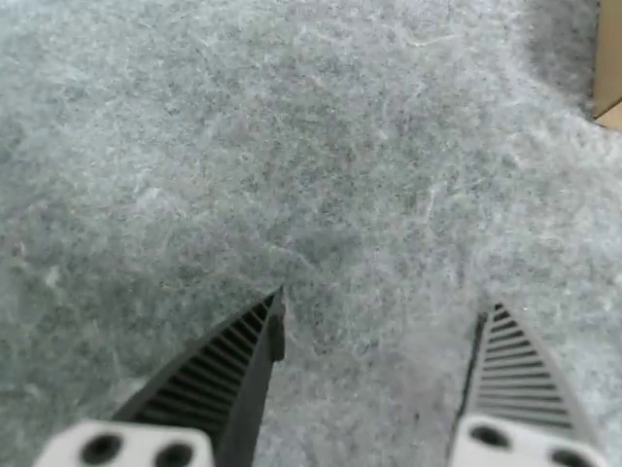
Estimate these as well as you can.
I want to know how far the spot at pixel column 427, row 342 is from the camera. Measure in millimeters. 159
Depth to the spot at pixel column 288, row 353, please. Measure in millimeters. 153
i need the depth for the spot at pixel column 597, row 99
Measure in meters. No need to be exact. 0.20
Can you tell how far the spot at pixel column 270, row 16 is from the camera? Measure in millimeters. 199
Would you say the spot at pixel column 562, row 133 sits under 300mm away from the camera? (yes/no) Yes
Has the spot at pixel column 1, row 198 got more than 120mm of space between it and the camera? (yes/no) Yes
